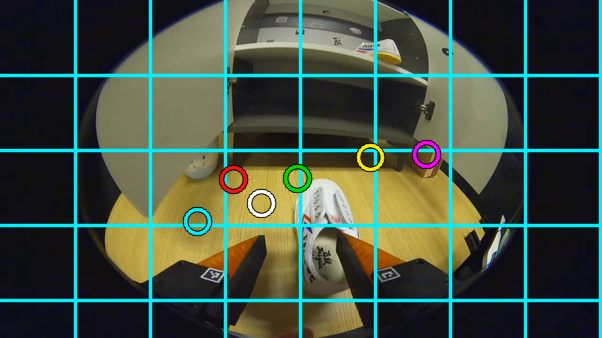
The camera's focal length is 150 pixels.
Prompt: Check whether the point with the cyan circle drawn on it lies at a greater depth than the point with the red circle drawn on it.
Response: No

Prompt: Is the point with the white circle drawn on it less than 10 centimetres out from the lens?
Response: No

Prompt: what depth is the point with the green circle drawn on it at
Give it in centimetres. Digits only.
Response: 35.1

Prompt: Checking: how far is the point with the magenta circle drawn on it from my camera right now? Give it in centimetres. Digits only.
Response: 36.1

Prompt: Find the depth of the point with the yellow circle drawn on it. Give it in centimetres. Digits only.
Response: 45.6

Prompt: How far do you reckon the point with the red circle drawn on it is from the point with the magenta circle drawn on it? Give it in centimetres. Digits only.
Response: 57.3

